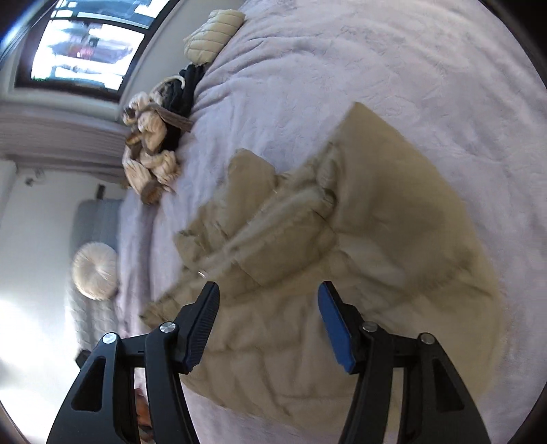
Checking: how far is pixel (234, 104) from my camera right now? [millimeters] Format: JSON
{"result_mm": 412}

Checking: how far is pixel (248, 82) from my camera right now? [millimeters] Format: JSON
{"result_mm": 390}

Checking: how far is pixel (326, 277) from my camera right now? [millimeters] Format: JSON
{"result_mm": 192}

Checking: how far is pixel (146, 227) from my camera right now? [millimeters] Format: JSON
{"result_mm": 738}

